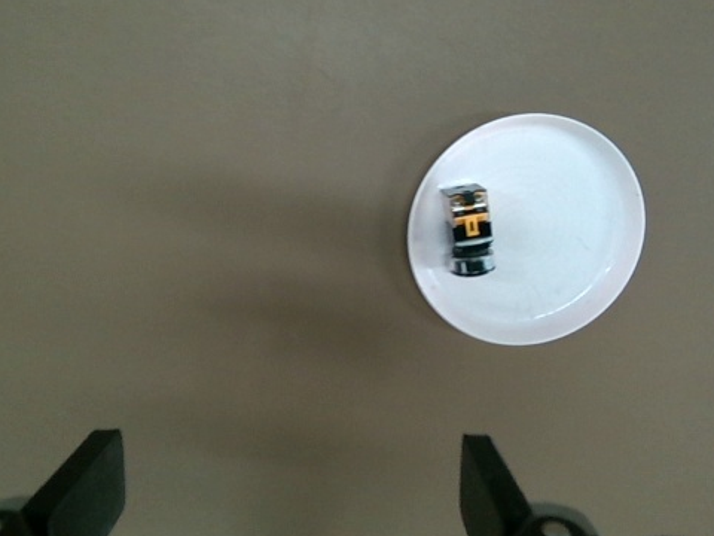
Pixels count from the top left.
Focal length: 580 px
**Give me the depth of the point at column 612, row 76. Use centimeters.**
44.0 cm

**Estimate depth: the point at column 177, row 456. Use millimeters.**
519 mm

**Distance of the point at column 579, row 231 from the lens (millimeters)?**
469 mm

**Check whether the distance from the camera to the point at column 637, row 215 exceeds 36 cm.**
Yes

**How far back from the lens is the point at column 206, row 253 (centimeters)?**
46.7 cm

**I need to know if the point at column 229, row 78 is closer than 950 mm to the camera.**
Yes

